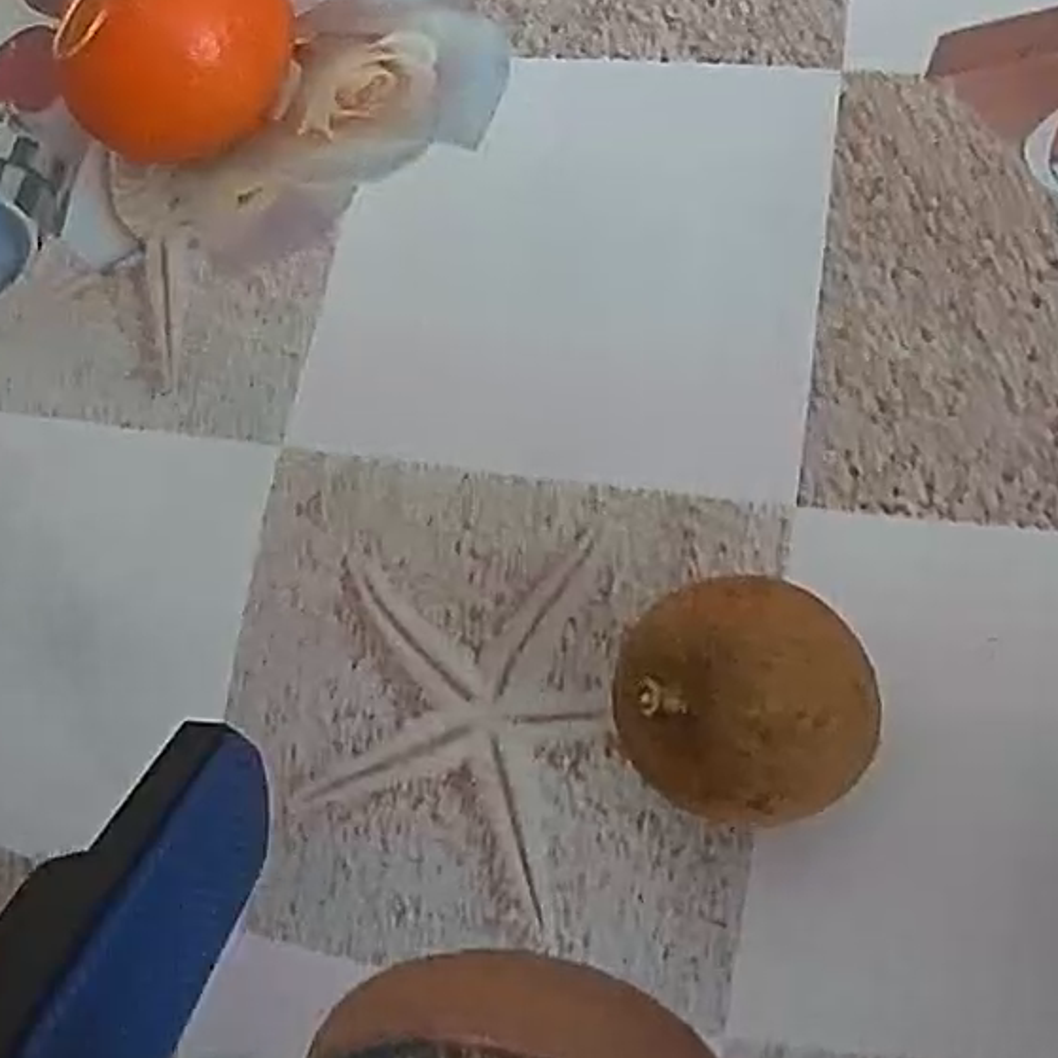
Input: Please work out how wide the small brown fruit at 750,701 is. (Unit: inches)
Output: 1.0
